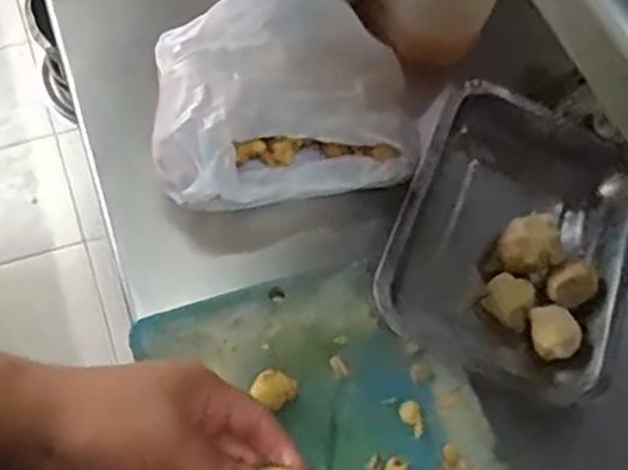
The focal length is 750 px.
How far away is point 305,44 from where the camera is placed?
640mm

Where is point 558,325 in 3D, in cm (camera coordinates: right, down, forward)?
(18.1, 6.9, 58.0)

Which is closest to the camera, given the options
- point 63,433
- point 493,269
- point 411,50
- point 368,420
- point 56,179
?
point 63,433

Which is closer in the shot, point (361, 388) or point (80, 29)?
point (361, 388)

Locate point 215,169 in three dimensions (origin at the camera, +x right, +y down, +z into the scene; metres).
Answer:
(-0.075, -0.050, 0.567)

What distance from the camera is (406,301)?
0.60 m

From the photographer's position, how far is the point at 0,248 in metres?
1.44

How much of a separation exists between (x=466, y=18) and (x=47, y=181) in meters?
1.07

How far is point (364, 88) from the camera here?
25.42 inches

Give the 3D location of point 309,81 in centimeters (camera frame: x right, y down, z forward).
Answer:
(-0.5, -12.7, 63.4)

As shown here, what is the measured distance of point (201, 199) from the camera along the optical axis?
1.931 ft

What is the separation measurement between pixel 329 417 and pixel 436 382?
0.283 feet

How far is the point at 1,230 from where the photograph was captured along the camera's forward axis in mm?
1461

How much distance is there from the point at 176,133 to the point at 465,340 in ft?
0.91

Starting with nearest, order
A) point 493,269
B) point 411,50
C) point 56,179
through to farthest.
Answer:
point 493,269
point 411,50
point 56,179

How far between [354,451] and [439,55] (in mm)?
388

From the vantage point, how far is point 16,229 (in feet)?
4.80

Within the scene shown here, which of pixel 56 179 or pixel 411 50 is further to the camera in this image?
pixel 56 179

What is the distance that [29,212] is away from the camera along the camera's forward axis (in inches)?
58.55

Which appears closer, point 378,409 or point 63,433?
point 63,433

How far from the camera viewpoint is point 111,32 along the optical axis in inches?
29.62

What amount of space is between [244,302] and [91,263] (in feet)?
3.06
